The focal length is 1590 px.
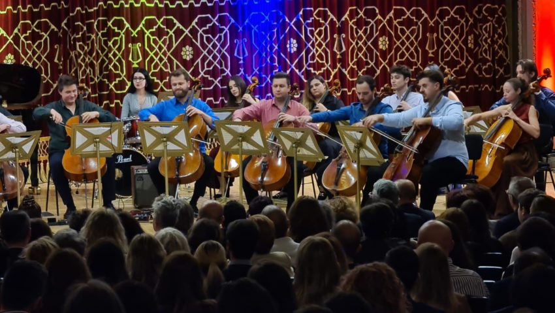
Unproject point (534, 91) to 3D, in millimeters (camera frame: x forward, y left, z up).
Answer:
(14598, -2355, 598)

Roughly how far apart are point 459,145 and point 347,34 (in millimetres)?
9893

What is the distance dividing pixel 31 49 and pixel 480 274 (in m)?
13.7

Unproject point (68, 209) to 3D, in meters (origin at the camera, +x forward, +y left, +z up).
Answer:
(15.27, 2.01, -0.51)

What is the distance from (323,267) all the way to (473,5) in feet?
57.9

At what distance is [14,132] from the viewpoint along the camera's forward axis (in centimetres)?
1515

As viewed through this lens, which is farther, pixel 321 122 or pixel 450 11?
pixel 450 11

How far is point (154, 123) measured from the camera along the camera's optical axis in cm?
1359

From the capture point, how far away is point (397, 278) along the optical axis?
6.16m

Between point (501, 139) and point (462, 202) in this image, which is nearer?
point (462, 202)

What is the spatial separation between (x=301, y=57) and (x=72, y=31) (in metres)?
3.36

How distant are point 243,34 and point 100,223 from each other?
13845mm

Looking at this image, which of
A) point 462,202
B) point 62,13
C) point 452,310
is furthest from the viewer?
point 62,13

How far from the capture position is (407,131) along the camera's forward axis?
51.9ft

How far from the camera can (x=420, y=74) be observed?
13472 mm

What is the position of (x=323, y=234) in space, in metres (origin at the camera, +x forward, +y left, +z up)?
(7.83, -0.23, -0.39)

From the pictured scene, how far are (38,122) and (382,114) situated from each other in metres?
7.90

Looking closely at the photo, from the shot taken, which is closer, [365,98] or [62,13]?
[365,98]

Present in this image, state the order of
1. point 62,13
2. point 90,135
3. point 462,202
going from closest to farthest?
1. point 462,202
2. point 90,135
3. point 62,13

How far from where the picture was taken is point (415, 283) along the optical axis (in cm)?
669

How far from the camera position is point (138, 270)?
7264 mm

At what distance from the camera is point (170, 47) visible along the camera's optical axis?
21.9 metres

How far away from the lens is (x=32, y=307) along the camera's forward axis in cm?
619
